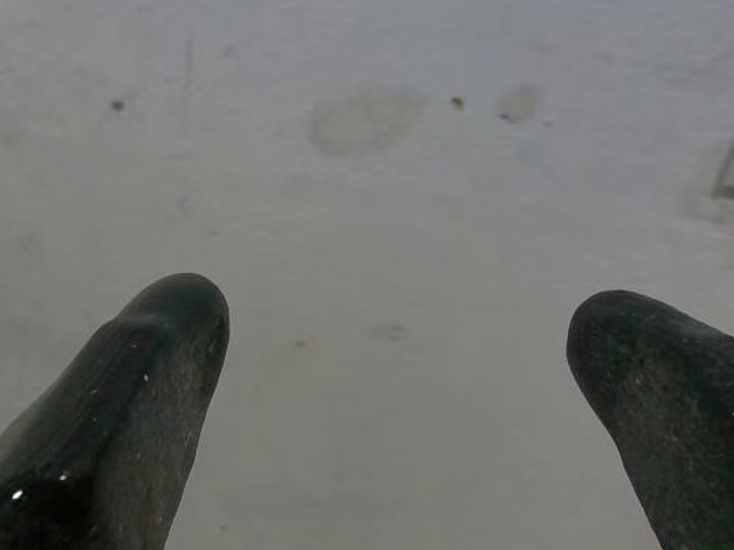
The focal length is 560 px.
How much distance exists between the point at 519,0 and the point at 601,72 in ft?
0.210

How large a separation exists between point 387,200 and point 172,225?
155 mm

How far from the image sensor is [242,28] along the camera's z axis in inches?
13.24

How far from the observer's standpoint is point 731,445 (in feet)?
0.213

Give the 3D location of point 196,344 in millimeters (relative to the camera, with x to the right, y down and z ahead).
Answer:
(-26, 11, 86)

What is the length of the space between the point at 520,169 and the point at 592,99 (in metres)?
0.058

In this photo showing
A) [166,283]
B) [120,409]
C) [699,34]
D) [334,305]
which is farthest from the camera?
[334,305]

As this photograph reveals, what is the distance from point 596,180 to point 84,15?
13.28 inches

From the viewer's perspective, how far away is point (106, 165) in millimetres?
382

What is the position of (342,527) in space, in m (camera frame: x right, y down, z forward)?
(-0.022, 0.225, 0.504)

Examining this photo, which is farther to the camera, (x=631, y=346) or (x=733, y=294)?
(x=733, y=294)

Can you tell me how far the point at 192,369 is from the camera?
0.278 feet

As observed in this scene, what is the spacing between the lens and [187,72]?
0.351m

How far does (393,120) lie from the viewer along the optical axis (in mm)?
350

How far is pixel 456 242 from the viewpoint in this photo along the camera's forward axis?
38.0cm

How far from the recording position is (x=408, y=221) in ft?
1.238

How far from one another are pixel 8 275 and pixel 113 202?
4.49 inches

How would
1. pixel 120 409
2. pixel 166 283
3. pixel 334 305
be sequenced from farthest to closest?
pixel 334 305 → pixel 166 283 → pixel 120 409

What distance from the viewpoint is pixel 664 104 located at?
329 mm

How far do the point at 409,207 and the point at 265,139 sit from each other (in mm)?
105

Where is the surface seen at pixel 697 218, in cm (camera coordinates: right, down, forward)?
(21.1, -3.6, 35.5)

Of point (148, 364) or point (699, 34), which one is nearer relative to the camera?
point (148, 364)
